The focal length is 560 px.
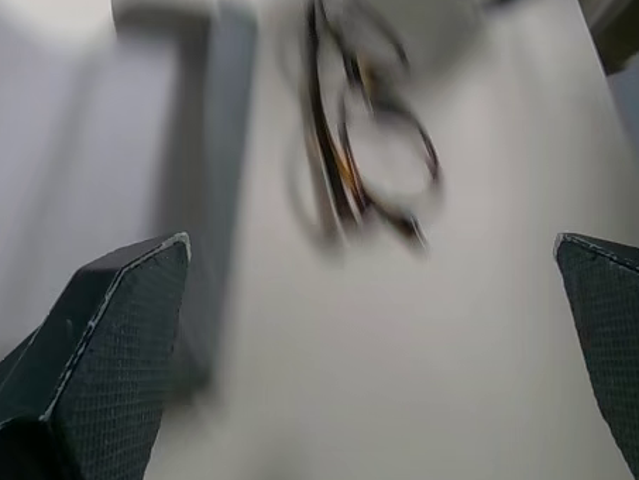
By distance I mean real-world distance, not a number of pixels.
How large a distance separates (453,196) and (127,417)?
6.33 inches

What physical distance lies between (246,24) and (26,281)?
0.119m

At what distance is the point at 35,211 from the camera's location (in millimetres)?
191

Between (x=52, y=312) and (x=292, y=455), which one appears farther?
(x=292, y=455)

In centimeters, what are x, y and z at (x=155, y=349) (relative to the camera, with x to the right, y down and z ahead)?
(-2.5, 1.7, 8.6)

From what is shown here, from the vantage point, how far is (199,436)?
157 millimetres

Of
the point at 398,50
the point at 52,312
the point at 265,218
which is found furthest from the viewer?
the point at 398,50

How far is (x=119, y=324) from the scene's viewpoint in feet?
0.239

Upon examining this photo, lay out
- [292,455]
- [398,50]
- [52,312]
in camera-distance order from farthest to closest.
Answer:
1. [398,50]
2. [292,455]
3. [52,312]

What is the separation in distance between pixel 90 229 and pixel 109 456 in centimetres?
13.5

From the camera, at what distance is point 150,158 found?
20.5cm

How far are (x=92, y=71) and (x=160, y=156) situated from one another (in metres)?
0.054

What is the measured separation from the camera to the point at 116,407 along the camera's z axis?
0.071 meters

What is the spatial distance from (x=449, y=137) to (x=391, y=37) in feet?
0.206

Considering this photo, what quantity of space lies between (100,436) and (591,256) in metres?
0.078

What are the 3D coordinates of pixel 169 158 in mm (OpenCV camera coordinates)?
(-56, -30, 206)

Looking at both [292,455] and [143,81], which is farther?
[143,81]

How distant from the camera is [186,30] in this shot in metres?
0.231

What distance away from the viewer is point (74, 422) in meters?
0.061

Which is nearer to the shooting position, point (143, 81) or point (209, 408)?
point (209, 408)

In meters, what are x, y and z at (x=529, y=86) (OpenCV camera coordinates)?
(0.095, -0.069, 0.247)

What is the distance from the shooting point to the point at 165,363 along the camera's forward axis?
0.296 ft

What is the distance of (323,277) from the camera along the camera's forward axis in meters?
0.188
